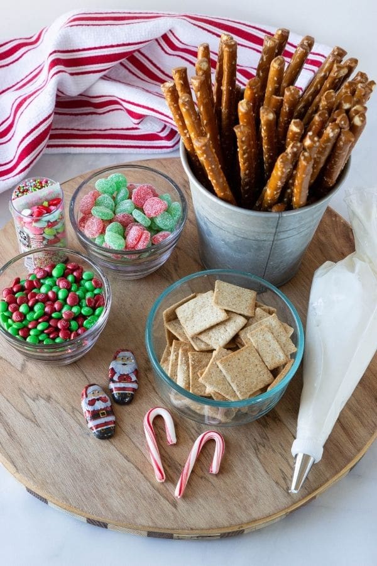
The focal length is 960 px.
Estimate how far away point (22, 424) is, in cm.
82.3
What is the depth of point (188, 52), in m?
1.117
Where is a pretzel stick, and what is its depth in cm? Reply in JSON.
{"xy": [229, 101], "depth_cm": 81.9}
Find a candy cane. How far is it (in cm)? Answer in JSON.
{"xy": [152, 438], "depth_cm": 81.1}
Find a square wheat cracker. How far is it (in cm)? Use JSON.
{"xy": [218, 377], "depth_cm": 79.2}
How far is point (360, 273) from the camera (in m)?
0.883
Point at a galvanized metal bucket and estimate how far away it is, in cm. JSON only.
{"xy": [253, 232], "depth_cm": 83.8}
